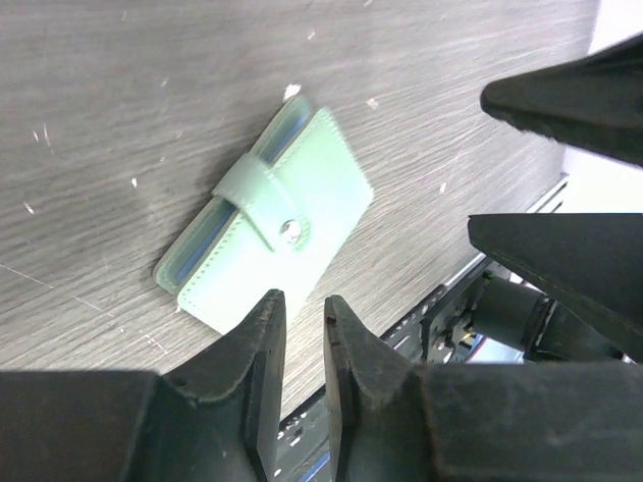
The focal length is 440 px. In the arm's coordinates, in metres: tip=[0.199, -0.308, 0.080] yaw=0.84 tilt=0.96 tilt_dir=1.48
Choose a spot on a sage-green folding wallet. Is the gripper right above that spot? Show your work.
Sage-green folding wallet: pixel (260, 244)
Spot straight below the gripper: (228, 269)
Offset right in the image ≈ 0.016 m
Offset up in the image ≈ 0.006 m
Image right, in the arm's axes = (cos(yaw), sin(yaw)) = (cos(0.84), sin(0.84)) = (0.667, 0.745)
Image up, in the arm's axes = (-sin(yaw), cos(yaw)) = (-0.745, 0.667)
Move = offset right × image right + offset up × image up = 0.016 × (0.667, 0.745) + 0.006 × (-0.745, 0.667) = (0.006, 0.016) m
Goal = tip + move = (0.199, -0.308) + (0.006, 0.016) = (0.205, -0.292) m
Distance to move = √(0.006² + 0.016²) = 0.017 m
Lined up (within 0.02 m)? 0.017 < 0.02, so yes
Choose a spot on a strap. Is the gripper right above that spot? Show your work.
Strap: pixel (251, 188)
Spot straight below the gripper: (228, 269)
Offset right in the image ≈ 0.014 m
Offset up in the image ≈ 0.030 m
Image right, in the arm's axes = (cos(yaw), sin(yaw)) = (cos(0.84), sin(0.84)) = (0.667, 0.745)
Image up, in the arm's axes = (-sin(yaw), cos(yaw)) = (-0.745, 0.667)
Move = offset right × image right + offset up × image up = 0.014 × (0.667, 0.745) + 0.030 × (-0.745, 0.667) = (-0.013, 0.030) m
Goal = tip + move = (0.199, -0.308) + (-0.013, 0.030) = (0.186, -0.278) m
Distance to move = √((-0.013)² + 0.030²) = 0.033 m
Lined up (within 0.02 m)? 0.033 ≥ 0.02, so no
